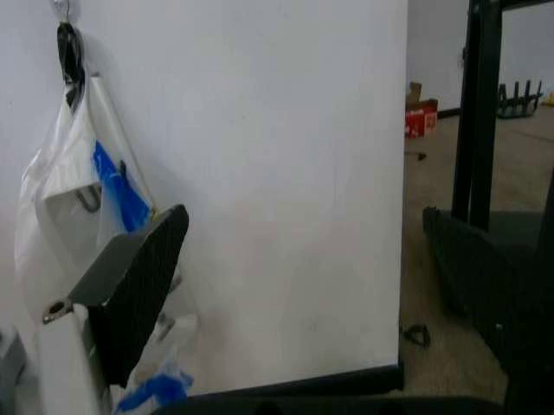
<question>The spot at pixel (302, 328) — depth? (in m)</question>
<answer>0.548 m</answer>
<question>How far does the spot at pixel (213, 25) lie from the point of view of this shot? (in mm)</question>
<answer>415 mm</answer>
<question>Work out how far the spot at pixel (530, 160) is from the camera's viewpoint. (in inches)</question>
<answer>56.9 in</answer>
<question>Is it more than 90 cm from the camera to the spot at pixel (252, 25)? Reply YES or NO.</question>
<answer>NO</answer>
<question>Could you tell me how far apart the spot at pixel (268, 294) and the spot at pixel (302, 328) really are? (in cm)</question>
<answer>8.7 cm</answer>
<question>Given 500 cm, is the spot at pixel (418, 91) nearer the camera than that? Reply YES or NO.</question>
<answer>YES</answer>
